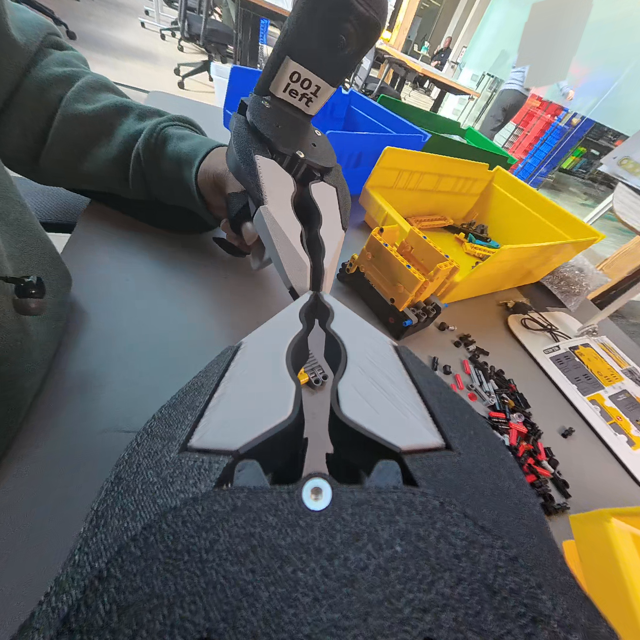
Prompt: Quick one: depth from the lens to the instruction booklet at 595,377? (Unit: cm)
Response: 32 centimeters

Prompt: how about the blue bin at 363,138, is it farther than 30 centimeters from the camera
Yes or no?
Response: Yes

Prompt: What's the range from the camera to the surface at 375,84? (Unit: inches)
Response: 113 inches

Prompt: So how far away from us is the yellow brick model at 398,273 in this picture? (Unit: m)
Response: 0.25 meters

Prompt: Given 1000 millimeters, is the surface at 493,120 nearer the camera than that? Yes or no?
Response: No

